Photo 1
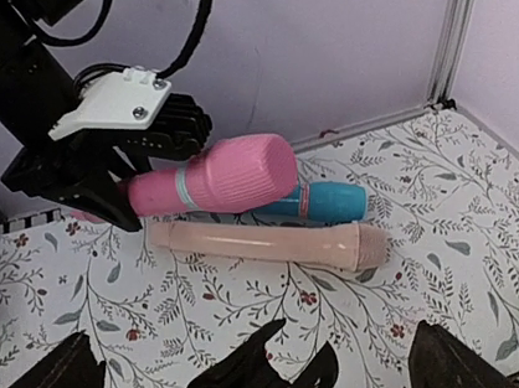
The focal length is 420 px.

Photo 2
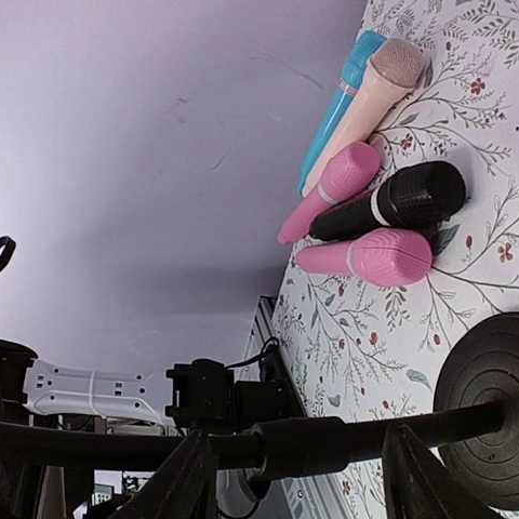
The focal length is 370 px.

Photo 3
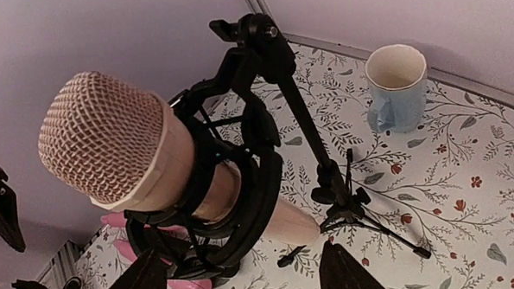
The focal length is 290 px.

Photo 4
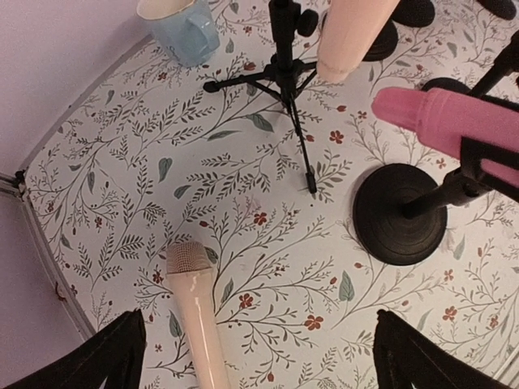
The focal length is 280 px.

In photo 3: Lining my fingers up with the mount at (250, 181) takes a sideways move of 0.004 meters right.
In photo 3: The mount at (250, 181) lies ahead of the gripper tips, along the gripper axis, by 0.041 meters.
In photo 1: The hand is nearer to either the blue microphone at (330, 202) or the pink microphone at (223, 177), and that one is the pink microphone.
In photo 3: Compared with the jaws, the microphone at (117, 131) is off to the left.
